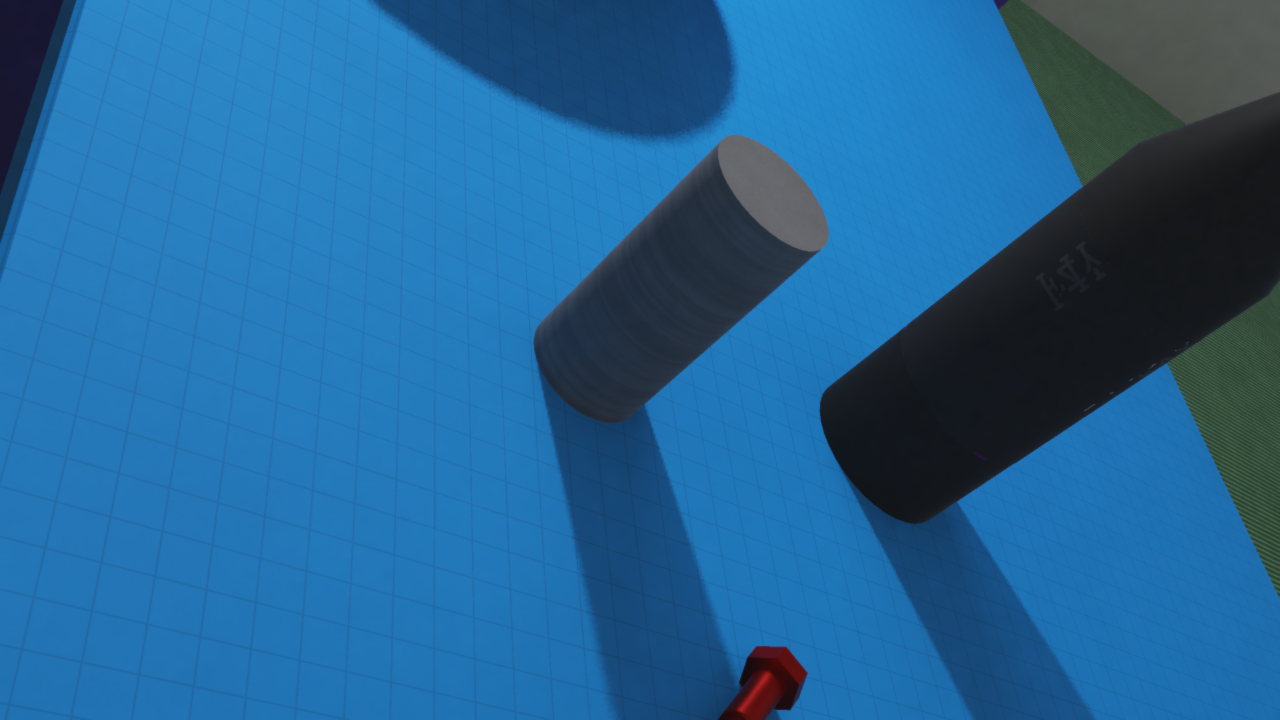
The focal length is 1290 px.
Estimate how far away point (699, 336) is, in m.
0.355
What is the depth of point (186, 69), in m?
0.353
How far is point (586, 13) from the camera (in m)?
0.526
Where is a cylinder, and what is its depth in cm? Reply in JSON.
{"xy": [680, 280], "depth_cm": 34.2}
